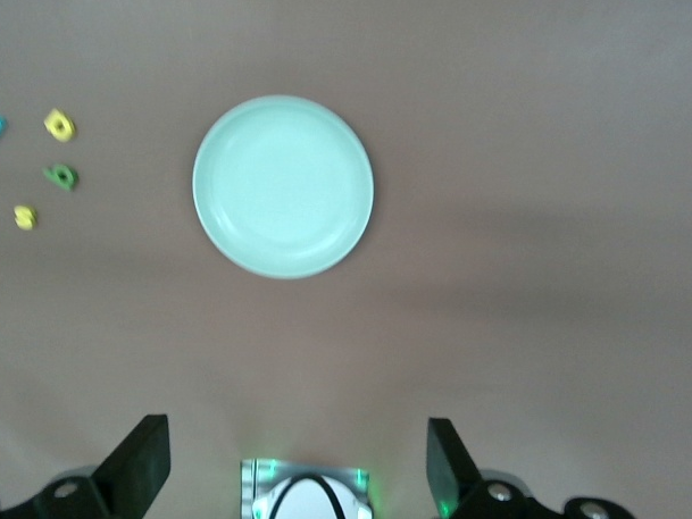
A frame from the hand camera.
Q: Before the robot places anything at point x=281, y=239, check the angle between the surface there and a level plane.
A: 3°.
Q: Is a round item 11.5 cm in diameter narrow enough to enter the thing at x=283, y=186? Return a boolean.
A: True
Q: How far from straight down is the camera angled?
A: 21°.
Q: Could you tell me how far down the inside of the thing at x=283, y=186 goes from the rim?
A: 1.9 cm.
